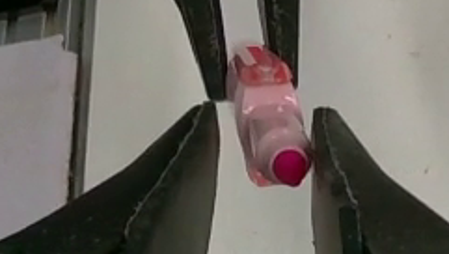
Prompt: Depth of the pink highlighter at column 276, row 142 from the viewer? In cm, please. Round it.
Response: 15 centimeters

